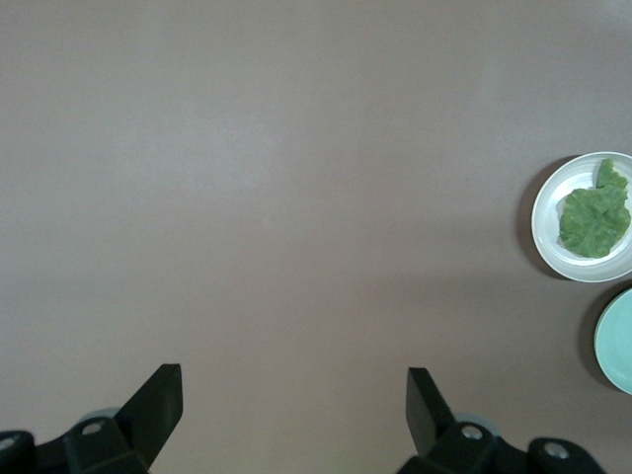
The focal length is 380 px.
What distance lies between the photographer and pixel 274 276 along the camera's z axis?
2.064 feet

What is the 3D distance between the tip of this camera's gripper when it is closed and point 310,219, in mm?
460

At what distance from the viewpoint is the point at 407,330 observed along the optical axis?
24.90 inches

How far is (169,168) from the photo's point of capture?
2.006 ft

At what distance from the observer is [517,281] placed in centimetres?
61.6

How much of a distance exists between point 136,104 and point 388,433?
2.248ft

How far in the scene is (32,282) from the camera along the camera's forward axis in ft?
2.116

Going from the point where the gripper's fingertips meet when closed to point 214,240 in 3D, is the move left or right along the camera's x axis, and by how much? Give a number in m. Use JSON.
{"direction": "left", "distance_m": 0.160}

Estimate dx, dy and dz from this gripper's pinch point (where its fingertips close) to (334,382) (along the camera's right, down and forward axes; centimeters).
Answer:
(3.6, 17.8, 48.5)

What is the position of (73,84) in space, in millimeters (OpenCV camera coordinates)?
(-388, -248, 599)

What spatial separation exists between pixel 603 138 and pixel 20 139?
3.020 feet

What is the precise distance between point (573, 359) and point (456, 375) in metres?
0.193

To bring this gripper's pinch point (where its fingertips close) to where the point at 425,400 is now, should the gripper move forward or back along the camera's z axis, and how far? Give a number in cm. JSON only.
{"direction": "back", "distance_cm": 4.0}

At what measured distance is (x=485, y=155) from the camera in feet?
1.940

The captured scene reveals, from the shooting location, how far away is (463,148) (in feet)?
1.939

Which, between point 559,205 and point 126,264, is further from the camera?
point 126,264

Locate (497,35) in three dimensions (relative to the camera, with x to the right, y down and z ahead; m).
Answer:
(0.266, -0.309, 0.567)

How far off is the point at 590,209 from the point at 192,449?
2.542ft

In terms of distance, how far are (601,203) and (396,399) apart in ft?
1.478

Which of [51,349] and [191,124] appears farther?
[51,349]

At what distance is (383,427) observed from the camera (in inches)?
25.83

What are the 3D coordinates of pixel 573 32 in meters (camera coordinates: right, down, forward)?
(0.377, -0.310, 0.563)

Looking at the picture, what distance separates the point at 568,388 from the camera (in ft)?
2.086

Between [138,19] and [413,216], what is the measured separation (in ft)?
1.718
